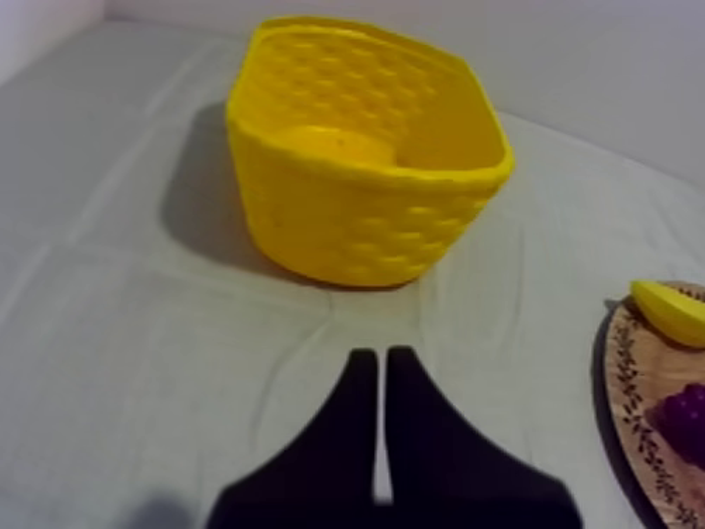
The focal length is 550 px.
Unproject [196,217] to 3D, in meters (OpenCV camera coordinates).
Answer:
(-0.123, -0.037, 0.417)

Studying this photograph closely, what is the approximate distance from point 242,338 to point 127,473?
11.6 centimetres

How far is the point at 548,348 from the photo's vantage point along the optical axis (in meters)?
0.394

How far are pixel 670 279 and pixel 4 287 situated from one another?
60.7 centimetres

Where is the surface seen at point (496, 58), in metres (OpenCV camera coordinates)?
(0.188, -0.274, 0.668)

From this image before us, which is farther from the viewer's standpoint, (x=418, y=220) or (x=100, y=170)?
(x=100, y=170)

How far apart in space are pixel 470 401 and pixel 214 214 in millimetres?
241

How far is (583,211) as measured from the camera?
57.0 cm

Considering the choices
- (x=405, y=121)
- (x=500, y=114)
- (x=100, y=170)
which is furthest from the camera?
(x=500, y=114)

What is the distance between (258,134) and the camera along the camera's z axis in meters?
0.301

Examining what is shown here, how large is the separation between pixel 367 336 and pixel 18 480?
0.781 feet

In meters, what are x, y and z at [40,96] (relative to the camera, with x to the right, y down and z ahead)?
(-0.349, -0.187, 0.512)

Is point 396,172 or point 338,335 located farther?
point 338,335

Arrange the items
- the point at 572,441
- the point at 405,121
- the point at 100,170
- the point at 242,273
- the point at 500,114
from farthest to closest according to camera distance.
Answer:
the point at 500,114 > the point at 405,121 > the point at 100,170 > the point at 242,273 > the point at 572,441

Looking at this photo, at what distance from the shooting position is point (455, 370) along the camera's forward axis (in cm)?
36.0

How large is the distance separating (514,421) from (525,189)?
1.031 ft

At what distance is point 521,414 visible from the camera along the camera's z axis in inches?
13.38

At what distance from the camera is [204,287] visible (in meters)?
0.362

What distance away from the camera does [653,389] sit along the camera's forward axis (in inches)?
14.79

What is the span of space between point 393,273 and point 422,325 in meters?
0.043

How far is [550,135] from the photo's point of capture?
71.0 cm

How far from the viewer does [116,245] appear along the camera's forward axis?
0.373 meters

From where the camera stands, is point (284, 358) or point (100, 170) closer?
point (284, 358)
